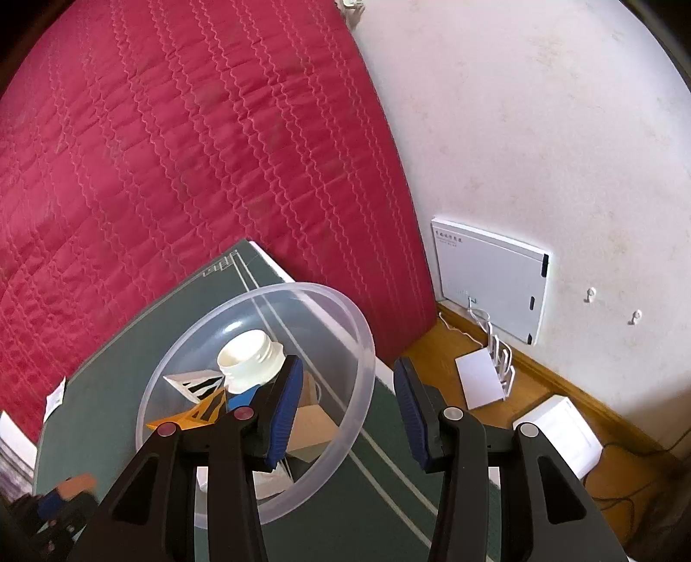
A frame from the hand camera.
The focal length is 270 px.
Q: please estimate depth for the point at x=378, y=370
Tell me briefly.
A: Roughly 19 centimetres from the viewpoint.
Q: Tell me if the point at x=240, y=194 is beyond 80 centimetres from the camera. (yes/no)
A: no
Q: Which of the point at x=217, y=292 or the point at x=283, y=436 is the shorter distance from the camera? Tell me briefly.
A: the point at x=283, y=436
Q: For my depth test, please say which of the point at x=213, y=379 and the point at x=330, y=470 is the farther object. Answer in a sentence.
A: The farther one is the point at x=213, y=379.
